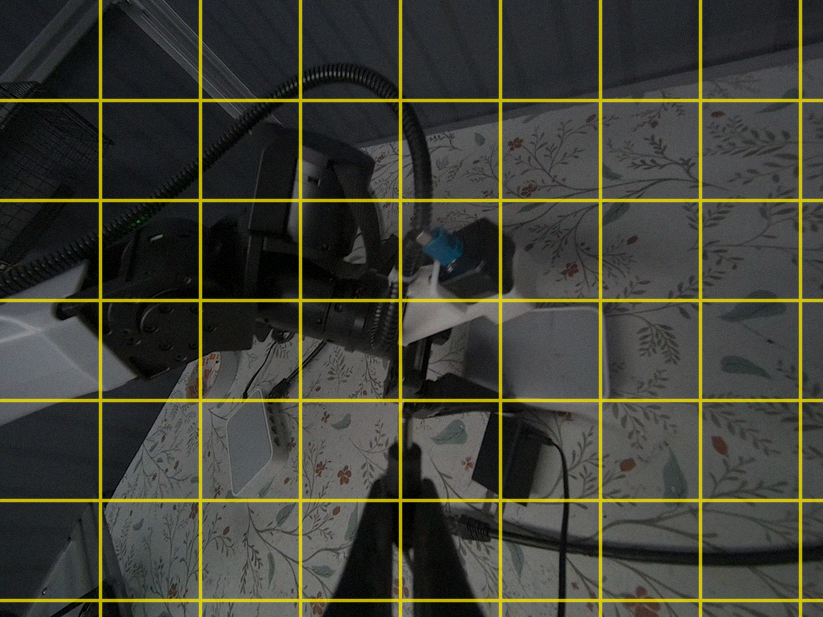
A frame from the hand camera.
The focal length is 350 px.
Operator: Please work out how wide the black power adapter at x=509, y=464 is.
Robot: 39 millimetres.
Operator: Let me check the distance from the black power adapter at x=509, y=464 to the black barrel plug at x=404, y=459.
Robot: 177 millimetres.
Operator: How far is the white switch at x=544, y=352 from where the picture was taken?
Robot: 259 millimetres.
